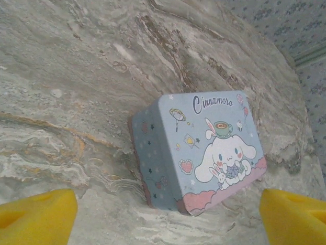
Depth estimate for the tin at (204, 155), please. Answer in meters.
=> The camera is 0.230m from the tin at (204, 155).
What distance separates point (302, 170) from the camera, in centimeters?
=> Around 56.0cm.
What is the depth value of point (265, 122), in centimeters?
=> Roughly 49.7cm from the viewpoint.
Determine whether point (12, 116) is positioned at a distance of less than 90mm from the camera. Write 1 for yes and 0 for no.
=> 0
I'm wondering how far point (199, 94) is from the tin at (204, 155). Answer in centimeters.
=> Straight line: 7.3cm.
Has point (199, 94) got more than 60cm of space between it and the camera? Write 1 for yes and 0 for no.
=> 0
